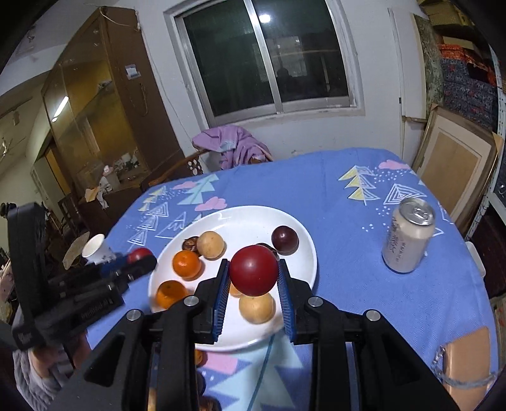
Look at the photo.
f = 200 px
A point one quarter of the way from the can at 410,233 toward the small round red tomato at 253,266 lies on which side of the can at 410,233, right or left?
left
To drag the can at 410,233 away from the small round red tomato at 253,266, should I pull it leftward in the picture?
no
